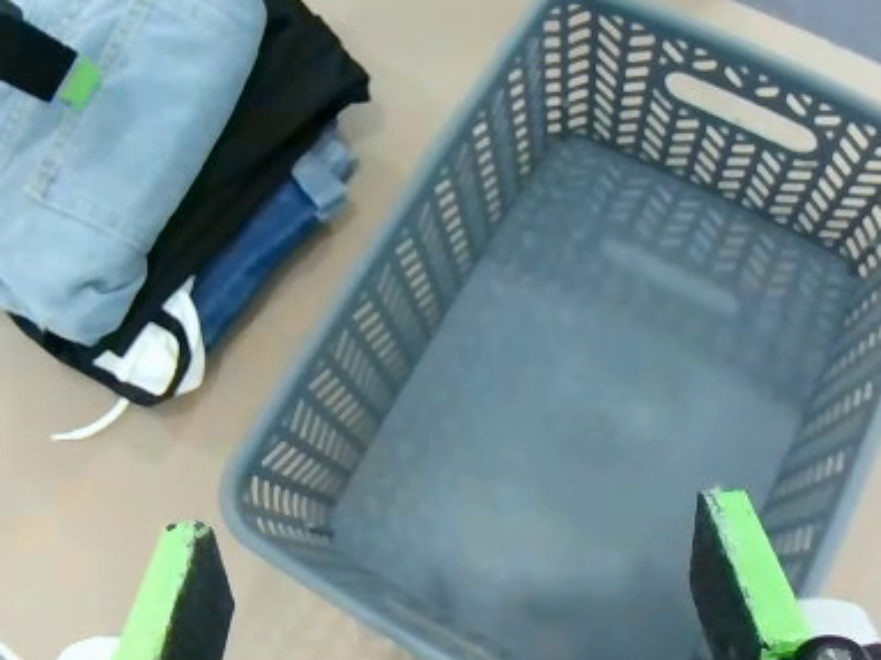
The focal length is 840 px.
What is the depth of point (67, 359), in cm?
42.1
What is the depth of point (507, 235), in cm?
48.0
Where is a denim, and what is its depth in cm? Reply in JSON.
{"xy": [316, 192], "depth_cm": 46.0}
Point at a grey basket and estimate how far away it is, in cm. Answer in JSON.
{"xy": [626, 304], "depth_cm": 46.1}
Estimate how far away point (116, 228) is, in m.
0.387
